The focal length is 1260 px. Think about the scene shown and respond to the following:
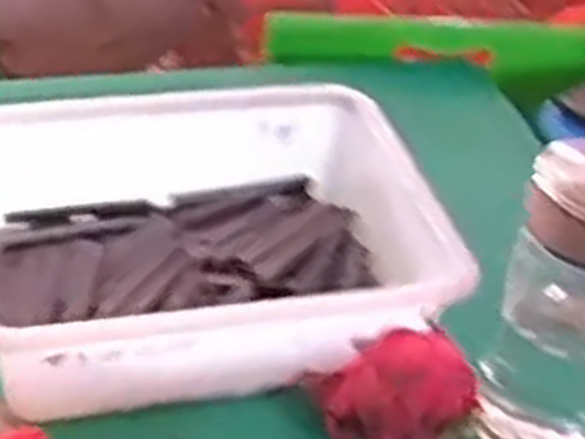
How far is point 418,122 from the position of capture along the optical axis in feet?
3.38

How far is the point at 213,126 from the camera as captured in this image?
31.35 inches

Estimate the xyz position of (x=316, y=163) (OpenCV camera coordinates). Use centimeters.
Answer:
(1.5, -3.6, 81.0)

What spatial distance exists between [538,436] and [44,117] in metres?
0.34

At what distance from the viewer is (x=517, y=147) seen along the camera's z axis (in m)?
1.01

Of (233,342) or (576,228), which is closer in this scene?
(576,228)

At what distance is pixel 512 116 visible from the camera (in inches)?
38.92

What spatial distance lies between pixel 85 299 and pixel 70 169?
9.5cm

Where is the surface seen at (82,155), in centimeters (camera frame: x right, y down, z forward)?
(-13.3, -4.1, 79.0)

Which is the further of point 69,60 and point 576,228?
point 69,60

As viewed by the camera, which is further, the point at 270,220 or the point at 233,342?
the point at 270,220

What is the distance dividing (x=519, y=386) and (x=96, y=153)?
11.65 inches

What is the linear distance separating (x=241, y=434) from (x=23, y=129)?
0.24 metres

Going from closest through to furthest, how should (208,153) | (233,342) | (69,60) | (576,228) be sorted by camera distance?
(576,228)
(233,342)
(208,153)
(69,60)

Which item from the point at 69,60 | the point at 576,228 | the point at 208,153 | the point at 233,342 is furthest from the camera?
the point at 69,60

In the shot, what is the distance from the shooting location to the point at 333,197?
0.82 m

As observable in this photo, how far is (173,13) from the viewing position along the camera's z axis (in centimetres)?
150.9

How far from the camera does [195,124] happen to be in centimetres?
79.7

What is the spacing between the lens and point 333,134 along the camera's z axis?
793 millimetres

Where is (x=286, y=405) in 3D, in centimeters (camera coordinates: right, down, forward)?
(-0.3, 10.0, 68.5)

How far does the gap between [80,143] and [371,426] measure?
0.27 meters

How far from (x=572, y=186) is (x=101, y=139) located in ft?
1.05

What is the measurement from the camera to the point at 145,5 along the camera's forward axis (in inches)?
57.76
